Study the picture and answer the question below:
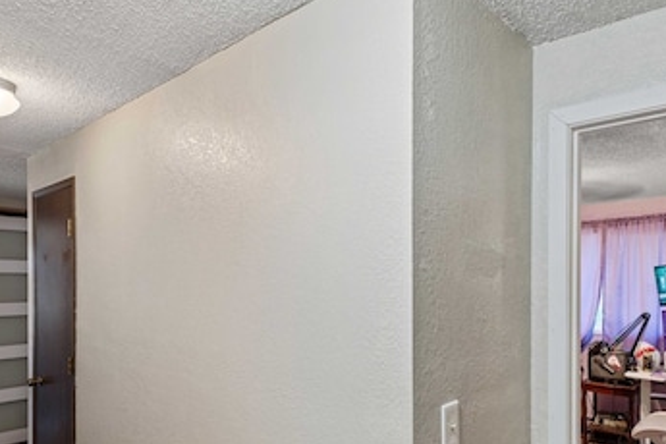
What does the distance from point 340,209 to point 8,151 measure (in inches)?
106

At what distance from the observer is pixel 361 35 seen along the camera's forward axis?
4.22ft

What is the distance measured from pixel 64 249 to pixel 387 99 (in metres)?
2.22

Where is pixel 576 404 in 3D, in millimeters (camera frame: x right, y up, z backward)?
(791, -595, -1483)

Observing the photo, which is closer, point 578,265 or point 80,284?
point 578,265

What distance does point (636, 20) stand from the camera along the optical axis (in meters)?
1.49

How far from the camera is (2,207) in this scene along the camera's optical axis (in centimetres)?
456

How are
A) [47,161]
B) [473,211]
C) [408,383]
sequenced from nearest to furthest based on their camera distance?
[408,383], [473,211], [47,161]

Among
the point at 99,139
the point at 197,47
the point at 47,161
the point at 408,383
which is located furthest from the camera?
the point at 47,161

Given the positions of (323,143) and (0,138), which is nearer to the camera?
(323,143)

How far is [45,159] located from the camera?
118 inches

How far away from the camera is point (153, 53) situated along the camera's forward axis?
1787mm

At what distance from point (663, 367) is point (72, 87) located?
4.84 metres

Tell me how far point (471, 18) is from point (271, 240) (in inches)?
32.9

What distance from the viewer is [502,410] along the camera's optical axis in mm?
1383

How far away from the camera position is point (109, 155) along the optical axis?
2.38 m

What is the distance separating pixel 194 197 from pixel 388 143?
90 centimetres

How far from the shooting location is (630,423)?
13.5 ft

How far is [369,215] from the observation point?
1205mm

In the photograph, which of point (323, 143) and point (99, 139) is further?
point (99, 139)

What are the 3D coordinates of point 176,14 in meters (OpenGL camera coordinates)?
(-0.45, 0.60, -1.54)

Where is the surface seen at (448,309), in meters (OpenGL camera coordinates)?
(0.30, -0.23, -1.20)

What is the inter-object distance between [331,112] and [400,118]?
0.24 m
